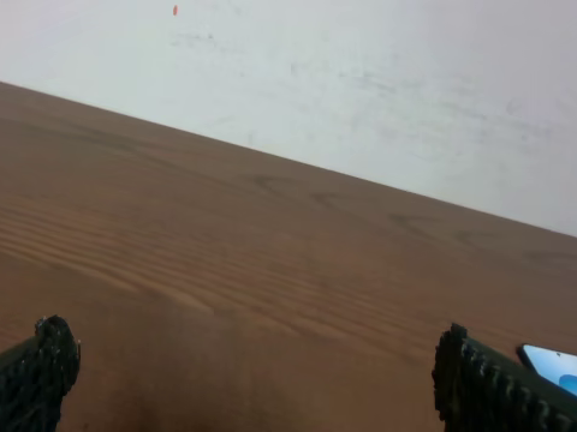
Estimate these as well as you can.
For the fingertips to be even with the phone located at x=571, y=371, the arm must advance 181 mm.
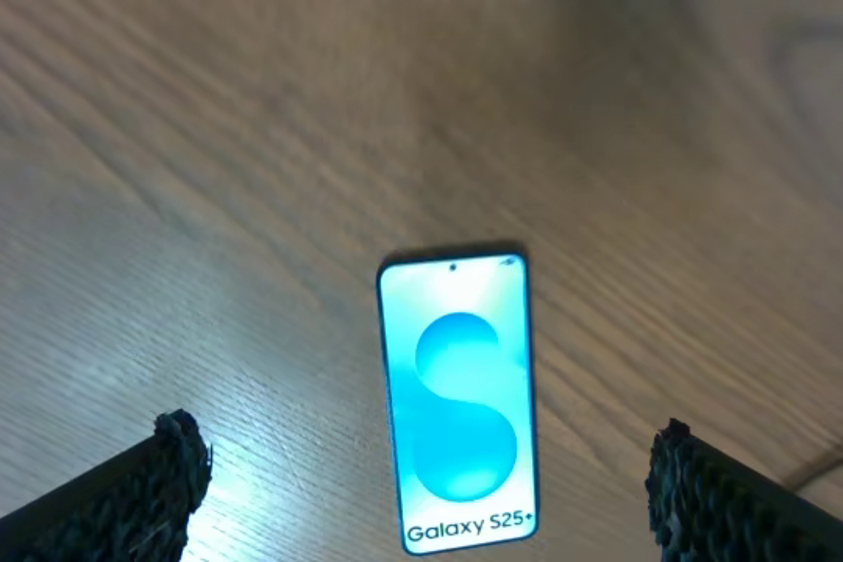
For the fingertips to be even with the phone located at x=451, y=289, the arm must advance 151 mm.
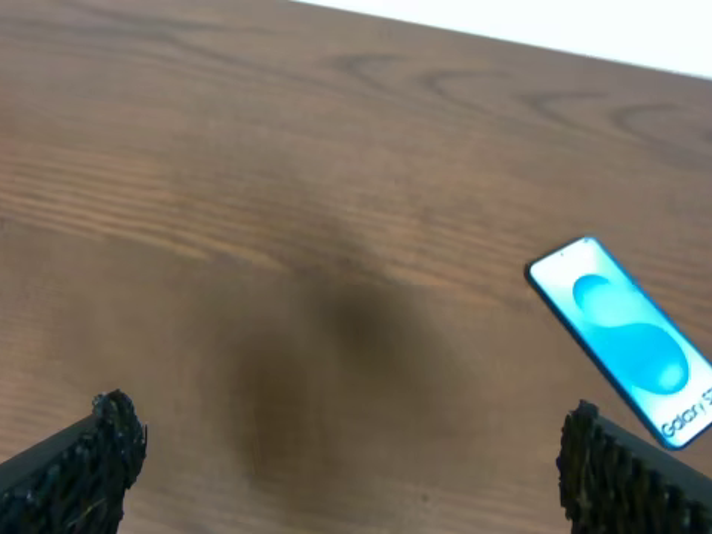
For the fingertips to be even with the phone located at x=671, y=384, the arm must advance 196 mm.
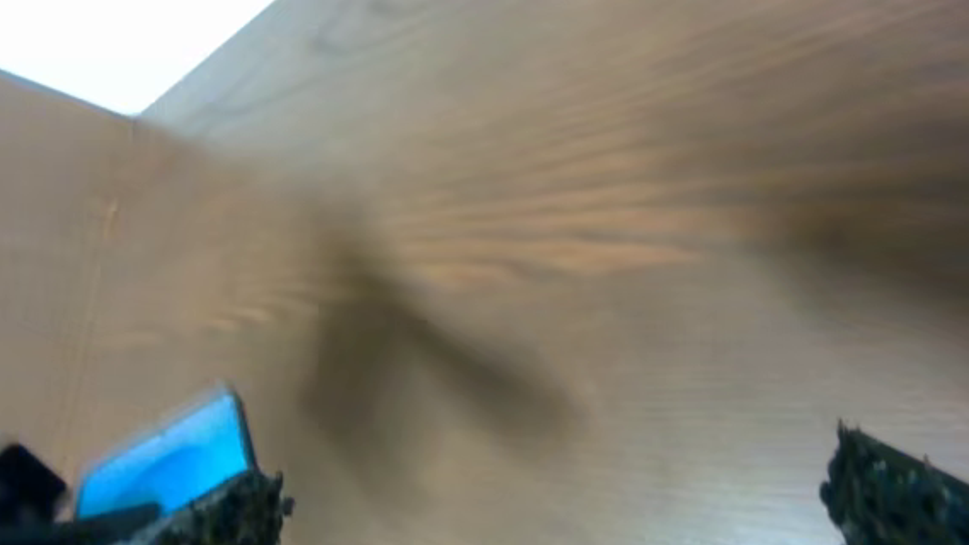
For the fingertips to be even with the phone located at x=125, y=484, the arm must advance 106 mm.
